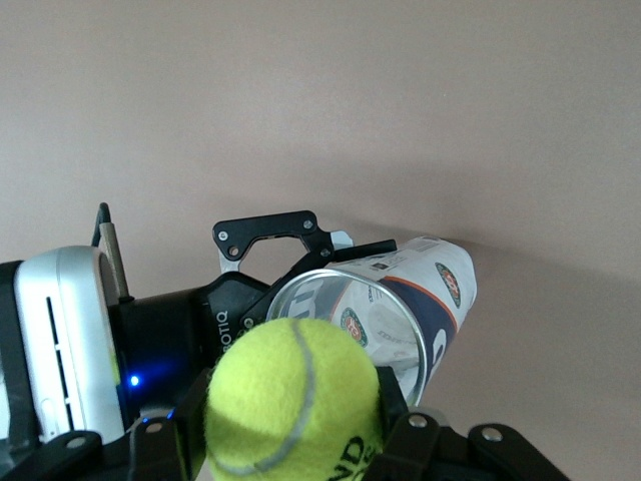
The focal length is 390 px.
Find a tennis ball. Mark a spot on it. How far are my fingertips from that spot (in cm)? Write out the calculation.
Where the fingertips would meet: at (297, 383), depth ~ 16.4 cm
Tennis ball: at (291, 400), depth ~ 11.4 cm
Forward = object depth - fingertip depth = 11.4 - 16.4 = -5.0 cm
Right of the fingertips ~ 0.2 cm
Down from the fingertips ~ -1.3 cm
Distance = sqrt(forward**2 + right**2 + down**2) = sqrt((-5.0)**2 + 0.2**2 + (-1.3)**2) = 5.2 cm
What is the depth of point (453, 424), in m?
0.37
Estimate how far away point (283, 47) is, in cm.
40.0
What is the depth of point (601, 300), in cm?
29.0
